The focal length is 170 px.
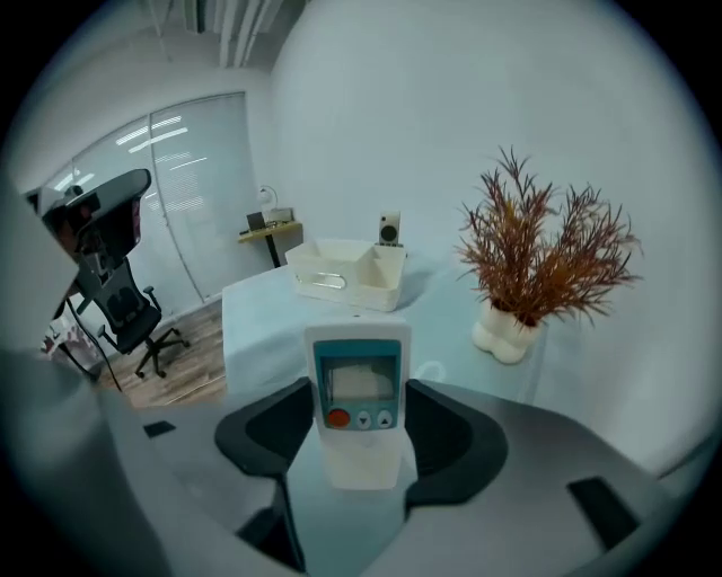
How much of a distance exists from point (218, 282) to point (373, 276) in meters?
2.25

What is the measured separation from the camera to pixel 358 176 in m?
0.67

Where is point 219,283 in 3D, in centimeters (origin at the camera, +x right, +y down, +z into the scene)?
(-174.6, -14.0, 175.0)

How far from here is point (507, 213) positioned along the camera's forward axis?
16.5 cm

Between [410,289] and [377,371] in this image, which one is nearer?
[377,371]

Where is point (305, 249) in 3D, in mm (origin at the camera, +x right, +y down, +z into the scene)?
(-143, -116, 418)

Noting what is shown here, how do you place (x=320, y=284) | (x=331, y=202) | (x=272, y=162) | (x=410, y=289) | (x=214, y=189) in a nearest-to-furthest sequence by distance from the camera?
(x=320, y=284), (x=410, y=289), (x=331, y=202), (x=214, y=189), (x=272, y=162)

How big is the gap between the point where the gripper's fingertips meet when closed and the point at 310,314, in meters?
0.25

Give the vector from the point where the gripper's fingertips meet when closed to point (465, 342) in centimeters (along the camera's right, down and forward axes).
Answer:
(18.3, 2.7, 14.8)

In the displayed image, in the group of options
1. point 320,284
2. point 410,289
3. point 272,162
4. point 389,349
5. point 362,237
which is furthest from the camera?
point 272,162

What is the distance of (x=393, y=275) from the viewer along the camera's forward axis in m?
0.35

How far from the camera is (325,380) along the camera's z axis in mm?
86

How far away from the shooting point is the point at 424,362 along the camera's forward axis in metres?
0.23

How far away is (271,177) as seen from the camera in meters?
1.60

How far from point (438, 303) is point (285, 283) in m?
0.40

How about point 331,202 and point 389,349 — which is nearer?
point 389,349

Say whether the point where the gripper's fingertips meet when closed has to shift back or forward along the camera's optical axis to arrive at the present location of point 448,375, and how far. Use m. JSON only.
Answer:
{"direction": "forward", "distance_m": 0.102}

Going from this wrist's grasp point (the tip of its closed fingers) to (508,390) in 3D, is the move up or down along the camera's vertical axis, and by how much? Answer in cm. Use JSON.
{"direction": "down", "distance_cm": 7.9}

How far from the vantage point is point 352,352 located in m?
0.08

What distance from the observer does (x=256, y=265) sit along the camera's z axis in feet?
6.38

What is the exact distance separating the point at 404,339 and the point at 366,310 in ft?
0.85

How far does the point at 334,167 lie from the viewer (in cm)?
78.0

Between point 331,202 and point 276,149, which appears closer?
point 331,202

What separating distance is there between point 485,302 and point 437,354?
10.8 cm

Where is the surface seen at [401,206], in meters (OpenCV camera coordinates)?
(0.145, -0.317, 0.565)

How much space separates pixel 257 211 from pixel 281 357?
2091mm

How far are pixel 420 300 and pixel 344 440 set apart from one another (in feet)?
1.04
